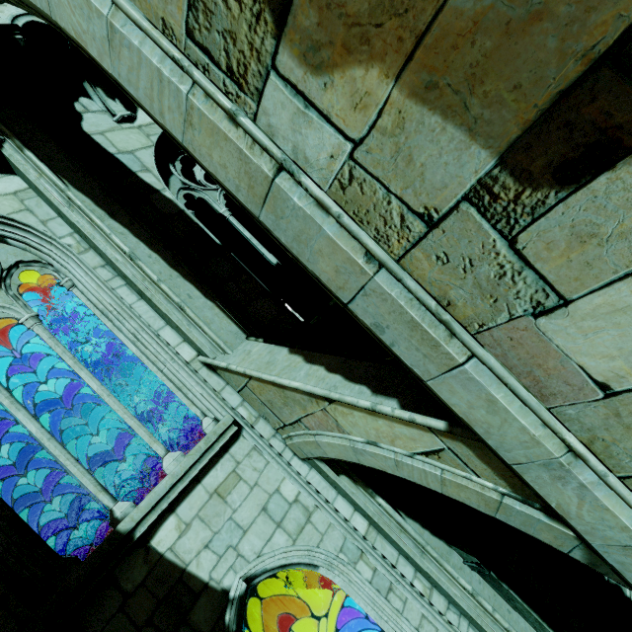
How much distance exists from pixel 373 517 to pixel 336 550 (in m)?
0.76

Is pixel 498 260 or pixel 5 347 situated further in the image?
pixel 5 347

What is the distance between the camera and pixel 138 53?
2234mm

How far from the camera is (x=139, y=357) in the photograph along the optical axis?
203 inches

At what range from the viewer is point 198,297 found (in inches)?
204

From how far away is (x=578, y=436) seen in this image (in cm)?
208

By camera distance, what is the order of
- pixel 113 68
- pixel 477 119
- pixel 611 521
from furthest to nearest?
pixel 113 68 > pixel 611 521 > pixel 477 119

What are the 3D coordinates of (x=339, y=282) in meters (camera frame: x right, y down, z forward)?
(0.18, -0.25, 2.39)

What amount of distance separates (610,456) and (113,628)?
5140mm

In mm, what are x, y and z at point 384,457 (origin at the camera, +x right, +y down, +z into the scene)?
(788, 1626, 3627)

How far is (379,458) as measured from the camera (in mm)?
3701

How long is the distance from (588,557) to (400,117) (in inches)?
147

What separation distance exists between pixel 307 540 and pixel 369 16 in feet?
19.2

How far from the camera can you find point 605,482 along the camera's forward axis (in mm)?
2068

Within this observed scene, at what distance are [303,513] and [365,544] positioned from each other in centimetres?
112

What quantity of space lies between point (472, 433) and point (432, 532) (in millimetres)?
3627

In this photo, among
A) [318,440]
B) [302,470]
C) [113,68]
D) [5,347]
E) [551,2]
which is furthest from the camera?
[5,347]

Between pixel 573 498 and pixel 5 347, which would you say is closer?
pixel 573 498

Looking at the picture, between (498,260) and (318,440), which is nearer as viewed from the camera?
(498,260)

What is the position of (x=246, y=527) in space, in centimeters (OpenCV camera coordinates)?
(-100, 304, 453)

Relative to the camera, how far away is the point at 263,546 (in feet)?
14.8

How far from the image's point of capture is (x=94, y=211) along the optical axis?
5074mm

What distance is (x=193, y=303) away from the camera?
509cm
